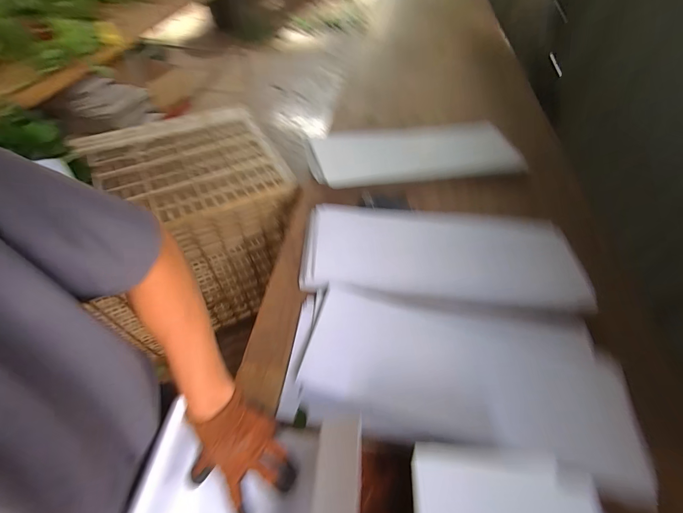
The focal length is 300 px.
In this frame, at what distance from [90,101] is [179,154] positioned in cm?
107.1

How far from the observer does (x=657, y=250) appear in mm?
837

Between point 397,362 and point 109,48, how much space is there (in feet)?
6.77

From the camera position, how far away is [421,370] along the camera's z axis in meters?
0.58

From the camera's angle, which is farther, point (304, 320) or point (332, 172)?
point (332, 172)

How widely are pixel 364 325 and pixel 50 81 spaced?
1919 millimetres

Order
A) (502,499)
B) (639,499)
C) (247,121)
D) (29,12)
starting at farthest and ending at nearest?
(29,12), (247,121), (639,499), (502,499)

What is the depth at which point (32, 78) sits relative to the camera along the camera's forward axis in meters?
1.40

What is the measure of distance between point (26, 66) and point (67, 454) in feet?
6.38

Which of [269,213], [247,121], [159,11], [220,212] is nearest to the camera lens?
[220,212]

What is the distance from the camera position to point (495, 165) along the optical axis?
954mm

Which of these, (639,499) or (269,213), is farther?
(269,213)

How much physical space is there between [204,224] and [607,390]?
1.06 meters

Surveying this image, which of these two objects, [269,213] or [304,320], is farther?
[269,213]

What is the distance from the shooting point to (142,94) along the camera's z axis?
1812 millimetres

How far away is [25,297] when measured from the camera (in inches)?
8.03

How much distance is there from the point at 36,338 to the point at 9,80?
199.4cm

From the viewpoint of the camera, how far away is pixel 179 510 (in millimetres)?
391

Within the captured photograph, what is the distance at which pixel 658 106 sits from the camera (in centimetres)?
104.0

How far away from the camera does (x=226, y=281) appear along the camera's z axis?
122.3cm

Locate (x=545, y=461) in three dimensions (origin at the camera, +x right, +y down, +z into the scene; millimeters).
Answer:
(257, 258, 381)

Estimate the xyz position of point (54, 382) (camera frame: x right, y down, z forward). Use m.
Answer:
(-0.210, 0.092, 0.221)

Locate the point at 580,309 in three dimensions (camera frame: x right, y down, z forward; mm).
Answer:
(538, 119, 682)
